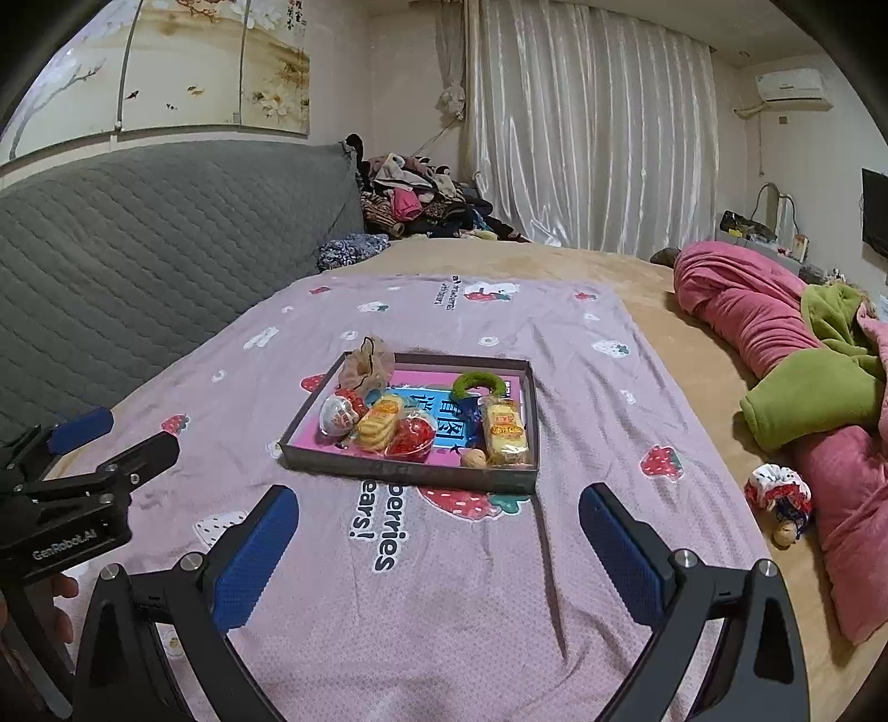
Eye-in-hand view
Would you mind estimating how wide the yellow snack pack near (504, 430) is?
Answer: The physical width of the yellow snack pack near (504, 430) comes out to 4.4 centimeters.
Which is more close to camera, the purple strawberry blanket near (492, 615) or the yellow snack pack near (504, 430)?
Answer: Between the purple strawberry blanket and the yellow snack pack near (504, 430), the one that comes first in depth is the purple strawberry blanket.
